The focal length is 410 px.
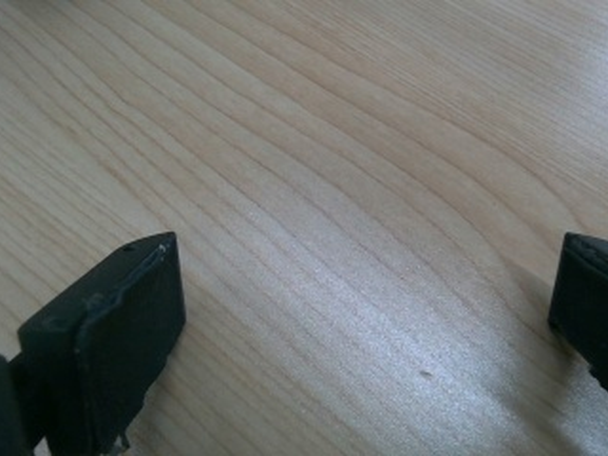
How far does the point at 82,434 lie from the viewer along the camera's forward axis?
58 millimetres

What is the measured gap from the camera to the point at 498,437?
85 millimetres

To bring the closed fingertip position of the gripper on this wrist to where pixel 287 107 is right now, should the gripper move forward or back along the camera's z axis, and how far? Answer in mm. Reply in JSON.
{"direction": "forward", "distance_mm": 20}

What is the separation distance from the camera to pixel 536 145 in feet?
0.390

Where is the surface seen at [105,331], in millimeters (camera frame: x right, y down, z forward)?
(-29, 15, 62)

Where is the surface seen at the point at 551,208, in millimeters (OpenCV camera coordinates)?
(68, -5, 109)

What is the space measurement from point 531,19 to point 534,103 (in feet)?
0.136

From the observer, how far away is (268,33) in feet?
0.484

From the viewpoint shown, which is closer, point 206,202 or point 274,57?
point 206,202

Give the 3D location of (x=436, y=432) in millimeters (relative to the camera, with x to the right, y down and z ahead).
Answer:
(28, 44, 86)

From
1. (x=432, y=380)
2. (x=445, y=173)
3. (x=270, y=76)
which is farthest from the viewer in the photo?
(x=270, y=76)

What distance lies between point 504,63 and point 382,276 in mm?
89

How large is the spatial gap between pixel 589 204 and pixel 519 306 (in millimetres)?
39

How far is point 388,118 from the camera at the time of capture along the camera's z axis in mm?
127

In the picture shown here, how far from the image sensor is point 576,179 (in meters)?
0.113

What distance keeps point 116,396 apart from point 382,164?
8.7 cm

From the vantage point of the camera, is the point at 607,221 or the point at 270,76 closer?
the point at 607,221

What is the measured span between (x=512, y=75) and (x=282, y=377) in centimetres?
11.9

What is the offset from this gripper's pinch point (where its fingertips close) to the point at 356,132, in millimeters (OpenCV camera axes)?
(0, -36, 13)

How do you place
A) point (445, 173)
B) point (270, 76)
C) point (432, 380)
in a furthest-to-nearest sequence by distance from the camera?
point (270, 76)
point (445, 173)
point (432, 380)

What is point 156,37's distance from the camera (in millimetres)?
150

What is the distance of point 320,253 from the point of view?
0.351ft

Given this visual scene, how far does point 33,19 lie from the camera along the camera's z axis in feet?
0.518

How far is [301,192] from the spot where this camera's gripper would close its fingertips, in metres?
0.024

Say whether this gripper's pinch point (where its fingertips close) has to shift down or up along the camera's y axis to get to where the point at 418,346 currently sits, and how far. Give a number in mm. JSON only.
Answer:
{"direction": "down", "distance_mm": 21}

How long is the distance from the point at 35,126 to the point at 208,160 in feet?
0.189

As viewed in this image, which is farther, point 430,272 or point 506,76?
point 506,76
